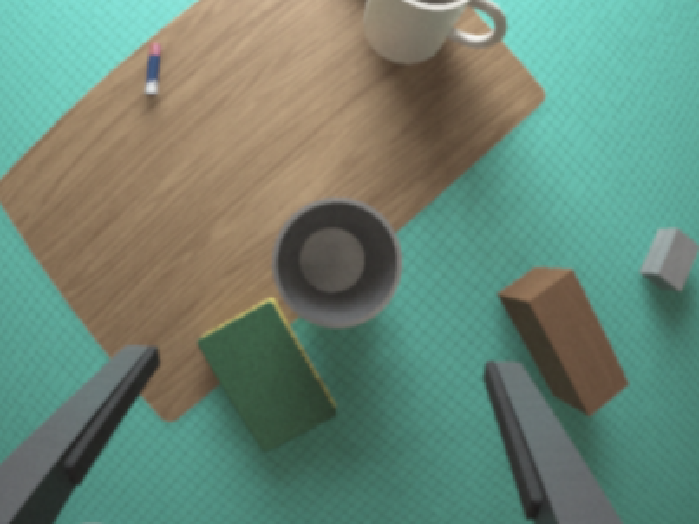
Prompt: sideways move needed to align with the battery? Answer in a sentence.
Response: To be in line with the battery, the fingertips should slide 16.7 centimetres left.

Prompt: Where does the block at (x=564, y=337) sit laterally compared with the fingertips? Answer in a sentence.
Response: Taken left-right from the claw, the block at (x=564, y=337) is located 14.9 centimetres right.

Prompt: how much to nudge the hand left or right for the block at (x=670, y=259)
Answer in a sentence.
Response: Relative to the jaws, the side-to-side position of the block at (x=670, y=259) is 27.1 centimetres right.

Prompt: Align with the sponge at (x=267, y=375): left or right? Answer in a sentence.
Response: In this image, the sponge at (x=267, y=375) sits on the gripper's left.

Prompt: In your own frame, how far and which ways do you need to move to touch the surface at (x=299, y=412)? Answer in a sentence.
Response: In gripper coordinates, the offset from the fingertips to the surface at (x=299, y=412) is 4.2 centimetres left, 18.1 centimetres down and 21.9 centimetres forward.

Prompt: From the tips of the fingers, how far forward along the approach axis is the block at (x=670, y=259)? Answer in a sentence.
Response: In the pointing direction, the distance still to close between the jaws and the block at (x=670, y=259) is 29.0 centimetres.

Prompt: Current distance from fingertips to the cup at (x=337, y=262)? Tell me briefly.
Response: The cup at (x=337, y=262) lies roughly 29.2 centimetres from the fingertips.

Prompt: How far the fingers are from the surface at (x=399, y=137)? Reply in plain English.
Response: Straight-line range from the fingertips to the surface at (x=399, y=137): 32.3 centimetres.

